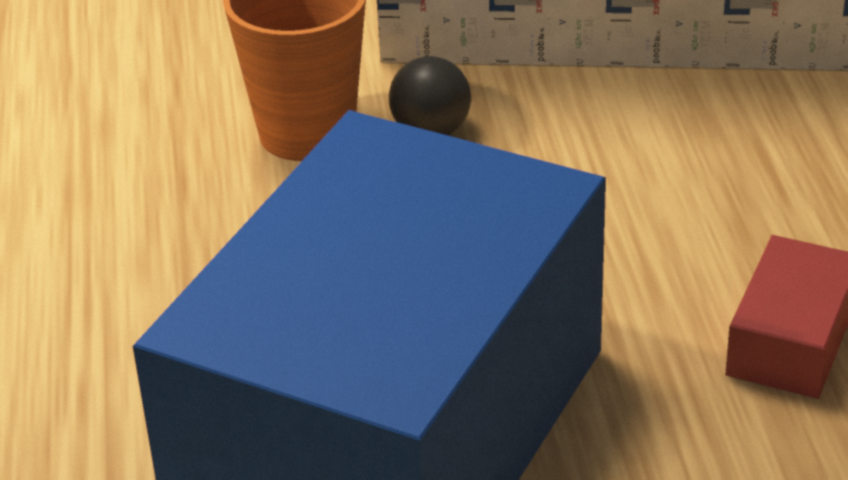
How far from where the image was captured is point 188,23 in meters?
1.018

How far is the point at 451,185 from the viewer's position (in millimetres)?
744

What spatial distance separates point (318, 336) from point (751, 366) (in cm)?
19.9

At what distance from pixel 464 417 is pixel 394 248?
78 mm

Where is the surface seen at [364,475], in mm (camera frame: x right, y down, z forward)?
(-20, 81, 659)

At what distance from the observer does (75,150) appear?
930 mm

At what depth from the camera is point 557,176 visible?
0.746 meters

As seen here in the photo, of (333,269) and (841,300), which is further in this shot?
(841,300)

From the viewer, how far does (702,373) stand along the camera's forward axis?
789 mm

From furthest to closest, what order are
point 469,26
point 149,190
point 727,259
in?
point 469,26, point 149,190, point 727,259

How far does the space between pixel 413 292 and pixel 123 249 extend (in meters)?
0.219

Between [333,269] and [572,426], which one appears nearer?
[333,269]

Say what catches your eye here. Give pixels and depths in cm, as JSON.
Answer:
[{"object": "ball", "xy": [430, 95], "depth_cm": 89.9}, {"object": "box", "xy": [383, 318], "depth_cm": 68.3}]

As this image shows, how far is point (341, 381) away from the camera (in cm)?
65.8

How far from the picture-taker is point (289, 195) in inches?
29.23

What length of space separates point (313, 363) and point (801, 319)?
0.217 metres

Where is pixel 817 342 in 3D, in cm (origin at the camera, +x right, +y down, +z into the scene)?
(15.6, 4.1, 76.0)

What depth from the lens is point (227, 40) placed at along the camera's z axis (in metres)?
1.004
